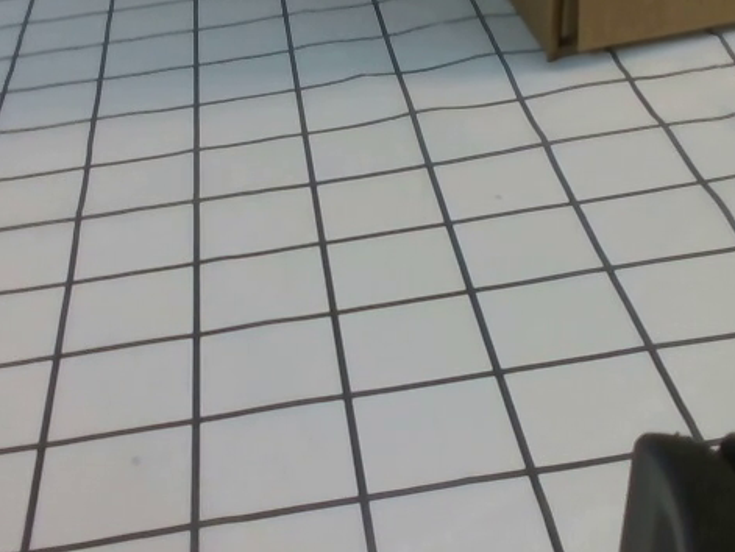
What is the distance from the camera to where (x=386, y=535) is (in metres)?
0.244

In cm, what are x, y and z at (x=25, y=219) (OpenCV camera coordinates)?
(-13.1, -2.2, 36.3)

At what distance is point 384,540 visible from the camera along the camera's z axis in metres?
0.243

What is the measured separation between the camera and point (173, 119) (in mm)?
408

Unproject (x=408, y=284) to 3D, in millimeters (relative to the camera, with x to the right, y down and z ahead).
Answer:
(13, 3, 315)

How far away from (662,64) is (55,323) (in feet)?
0.859

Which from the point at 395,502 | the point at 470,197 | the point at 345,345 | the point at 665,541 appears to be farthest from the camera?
the point at 470,197

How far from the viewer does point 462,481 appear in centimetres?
25.4

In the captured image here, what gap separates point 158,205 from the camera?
0.362 m

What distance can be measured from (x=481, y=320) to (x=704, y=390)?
0.224 ft

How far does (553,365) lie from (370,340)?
2.22 inches

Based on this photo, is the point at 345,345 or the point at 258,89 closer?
the point at 345,345

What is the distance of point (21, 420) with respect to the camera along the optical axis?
0.286 meters

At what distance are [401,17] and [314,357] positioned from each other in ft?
0.724

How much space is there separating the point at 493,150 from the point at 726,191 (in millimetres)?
84

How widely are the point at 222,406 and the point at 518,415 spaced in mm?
87

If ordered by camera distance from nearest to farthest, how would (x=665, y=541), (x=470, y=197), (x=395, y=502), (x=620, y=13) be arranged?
(x=665, y=541) → (x=395, y=502) → (x=470, y=197) → (x=620, y=13)

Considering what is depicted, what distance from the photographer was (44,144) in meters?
0.402

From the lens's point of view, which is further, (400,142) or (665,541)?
(400,142)

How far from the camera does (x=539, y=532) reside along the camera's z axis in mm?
240

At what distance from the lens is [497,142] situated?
36.9cm

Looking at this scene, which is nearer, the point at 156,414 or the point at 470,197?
the point at 156,414

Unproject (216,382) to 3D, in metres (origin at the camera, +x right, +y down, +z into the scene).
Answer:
(-0.046, 0.033, 0.290)
